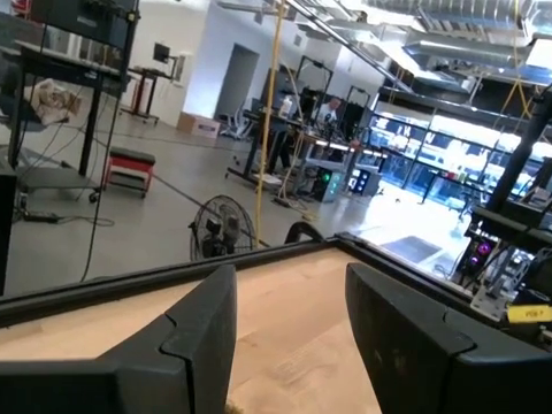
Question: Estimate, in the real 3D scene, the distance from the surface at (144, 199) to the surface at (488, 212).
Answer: 2772 millimetres.

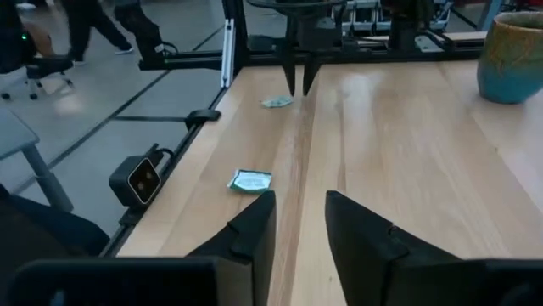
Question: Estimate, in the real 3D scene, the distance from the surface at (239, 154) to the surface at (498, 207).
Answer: 310 millimetres.

